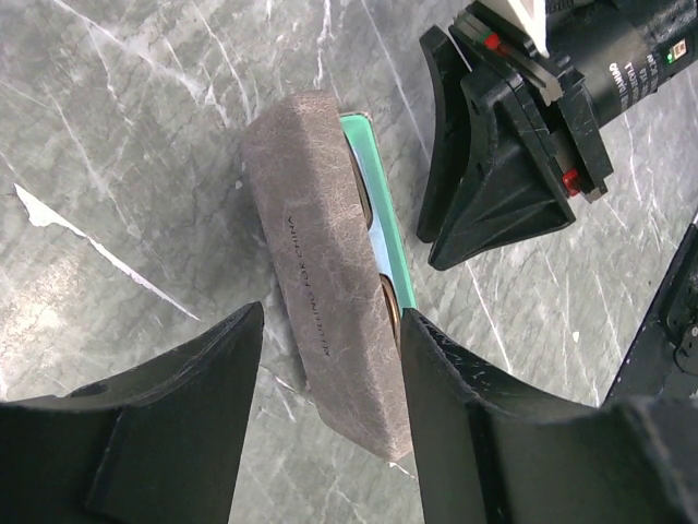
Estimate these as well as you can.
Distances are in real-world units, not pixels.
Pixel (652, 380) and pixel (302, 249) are 411 mm apart.
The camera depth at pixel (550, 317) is 348 mm.
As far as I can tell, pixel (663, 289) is 422 mm from the camera.
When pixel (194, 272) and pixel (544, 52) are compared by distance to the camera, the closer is pixel (544, 52).
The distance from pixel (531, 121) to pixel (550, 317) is 226 mm.
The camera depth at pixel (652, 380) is 415 mm.
